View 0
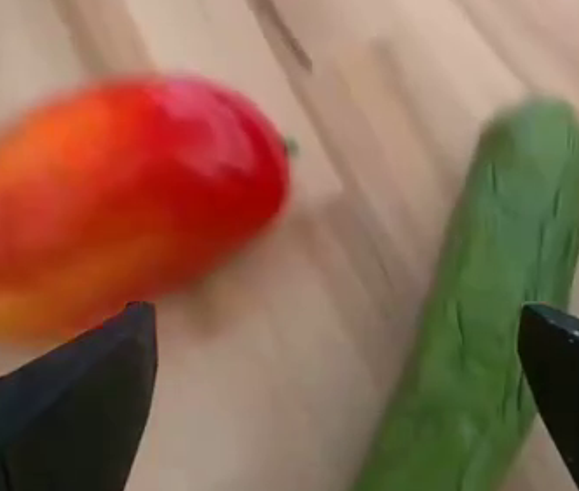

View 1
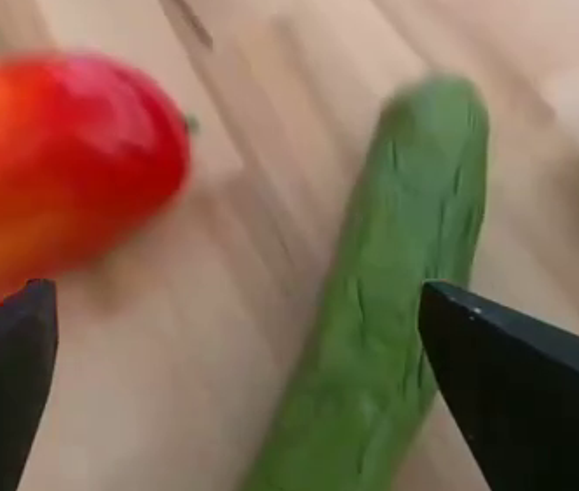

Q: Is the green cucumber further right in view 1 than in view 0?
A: no
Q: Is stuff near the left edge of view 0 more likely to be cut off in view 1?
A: yes
